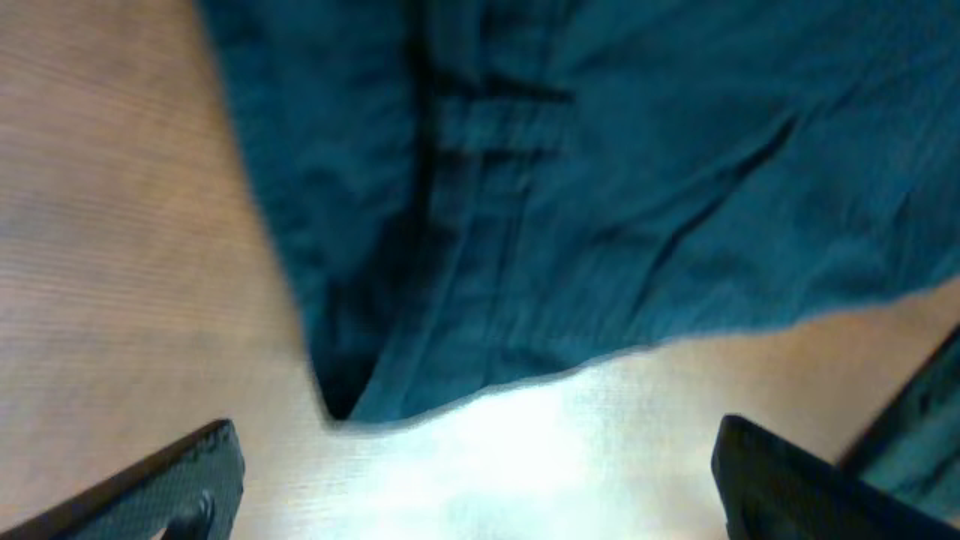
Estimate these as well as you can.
Query: To center the navy cloth at pixel <572, 179> on the gripper's axis, what sideways and vertical motion is required?
Result: right by 2.8 centimeters, then up by 3.2 centimeters
Query: From the camera, how far is the navy cloth at pixel <572, 179>?
Result: around 14.7 centimeters
